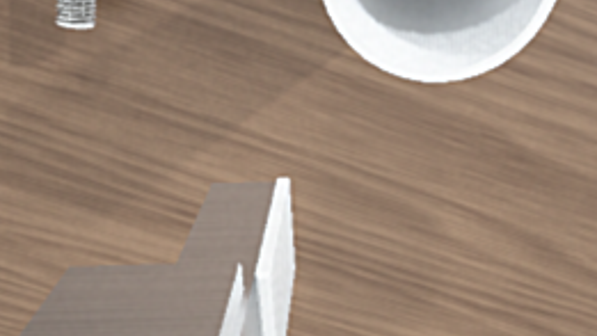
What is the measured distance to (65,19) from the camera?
0.251m

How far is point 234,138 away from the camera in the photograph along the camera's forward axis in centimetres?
29.5

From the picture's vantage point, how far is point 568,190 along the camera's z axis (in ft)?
0.941

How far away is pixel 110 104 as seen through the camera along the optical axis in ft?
0.965
